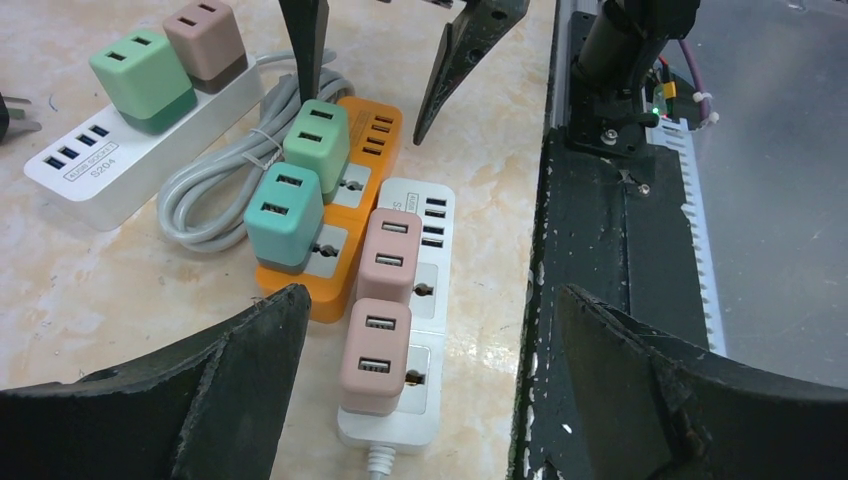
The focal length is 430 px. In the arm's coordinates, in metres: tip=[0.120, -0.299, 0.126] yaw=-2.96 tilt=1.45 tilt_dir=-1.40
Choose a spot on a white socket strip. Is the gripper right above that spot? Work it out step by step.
White socket strip: at (113, 164)
Spot straight below the gripper: (416, 367)
Gap right in the picture ~ -0.185 m
Gap up in the picture ~ 0.111 m
Picture right, in the arm's axes = (cos(yaw), sin(yaw)) = (cos(-2.96), sin(-2.96)) = (-0.984, -0.181)
Picture up, in the arm's axes = (-sin(yaw), cos(yaw)) = (0.181, -0.984)
Move = gap right * picture right + gap up * picture up = -0.185 * (-0.984, -0.181) + 0.111 * (0.181, -0.984) = (0.202, -0.076) m
Target = tip + move = (0.120, -0.299) + (0.202, -0.076) = (0.322, -0.375) m
Length of the move = sqrt(0.202**2 + (-0.076)**2) = 0.216 m
Lined up (within 0.02 m)? 0.216 >= 0.02, so no
